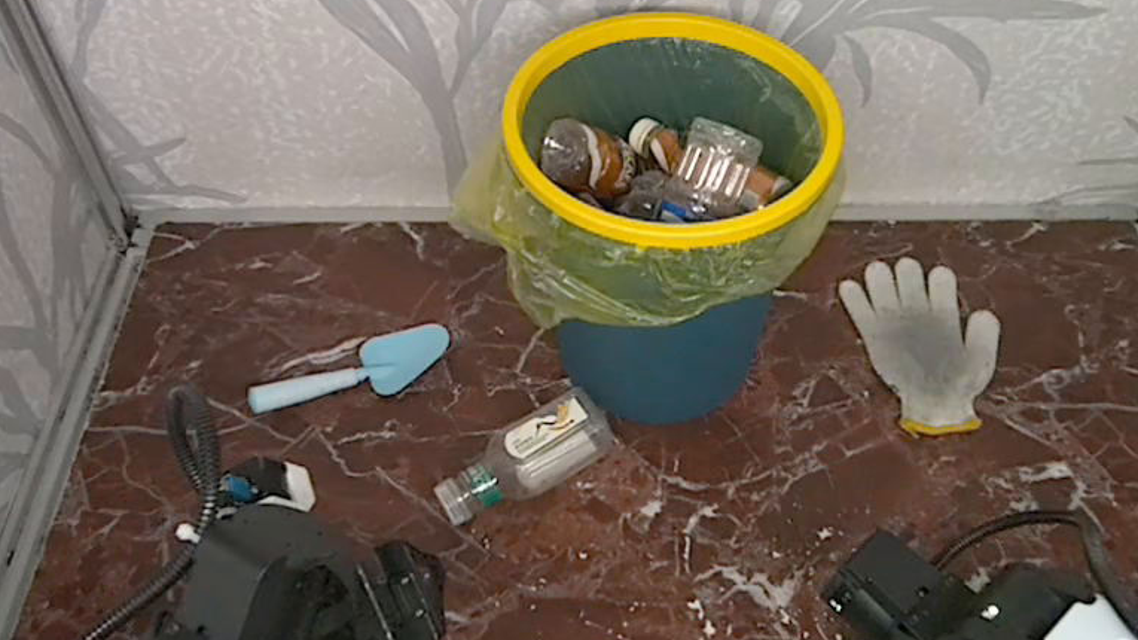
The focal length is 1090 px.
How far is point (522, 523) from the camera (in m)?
1.000
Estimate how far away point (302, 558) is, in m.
0.540
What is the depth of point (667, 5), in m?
1.084
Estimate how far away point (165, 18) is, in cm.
108.2
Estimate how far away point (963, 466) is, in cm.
103.9
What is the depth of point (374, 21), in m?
1.089
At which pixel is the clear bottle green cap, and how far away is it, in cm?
(527, 451), 98.4 cm
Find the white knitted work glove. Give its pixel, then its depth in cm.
(939, 356), 110.5 cm
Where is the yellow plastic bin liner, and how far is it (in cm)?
(564, 273), 88.0 cm
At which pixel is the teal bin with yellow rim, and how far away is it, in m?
(667, 374), 1.105 m
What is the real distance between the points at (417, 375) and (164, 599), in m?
0.564
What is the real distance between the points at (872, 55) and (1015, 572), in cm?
65.3
